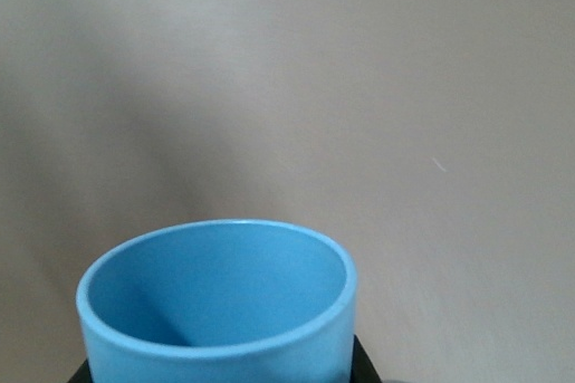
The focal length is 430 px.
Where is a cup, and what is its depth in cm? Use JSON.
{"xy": [219, 322], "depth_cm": 16.5}
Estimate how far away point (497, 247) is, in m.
0.28
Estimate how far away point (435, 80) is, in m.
0.29
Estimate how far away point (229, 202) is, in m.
0.30
